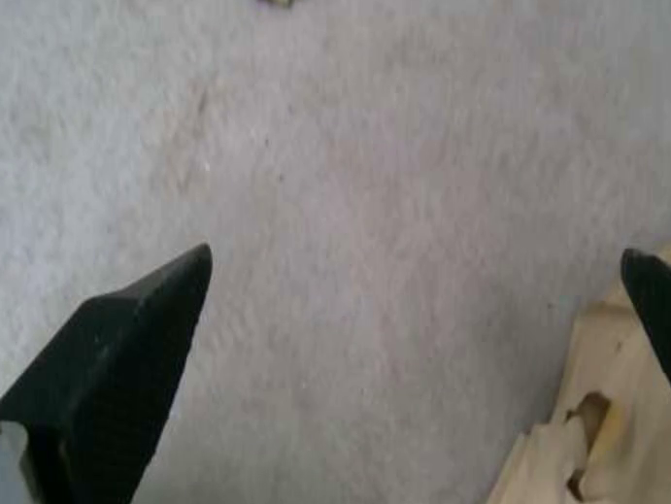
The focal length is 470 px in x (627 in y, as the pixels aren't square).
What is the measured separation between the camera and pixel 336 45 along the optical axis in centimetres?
34.5

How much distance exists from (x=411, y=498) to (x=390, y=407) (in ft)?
0.132

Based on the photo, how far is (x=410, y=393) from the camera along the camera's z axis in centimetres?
28.3

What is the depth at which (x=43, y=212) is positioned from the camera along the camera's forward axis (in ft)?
1.445

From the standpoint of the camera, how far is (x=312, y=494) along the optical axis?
299 millimetres

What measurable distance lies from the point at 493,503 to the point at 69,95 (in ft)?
1.471

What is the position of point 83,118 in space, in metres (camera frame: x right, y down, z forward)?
(-0.227, -0.091, 0.445)

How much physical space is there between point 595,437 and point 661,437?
0.028m

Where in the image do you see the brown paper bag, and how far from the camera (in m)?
[625, 434], 0.206 m

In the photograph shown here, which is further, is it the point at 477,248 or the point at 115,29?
the point at 115,29

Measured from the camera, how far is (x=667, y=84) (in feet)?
0.822

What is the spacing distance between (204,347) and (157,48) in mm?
212

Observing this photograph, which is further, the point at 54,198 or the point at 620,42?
the point at 54,198

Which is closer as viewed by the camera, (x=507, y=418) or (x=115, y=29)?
(x=507, y=418)

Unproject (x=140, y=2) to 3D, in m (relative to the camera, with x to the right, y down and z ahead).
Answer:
(-0.180, -0.174, 0.450)

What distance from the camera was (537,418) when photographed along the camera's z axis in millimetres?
251

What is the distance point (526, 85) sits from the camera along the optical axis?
0.284 meters

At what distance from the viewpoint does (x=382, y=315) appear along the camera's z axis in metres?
0.298
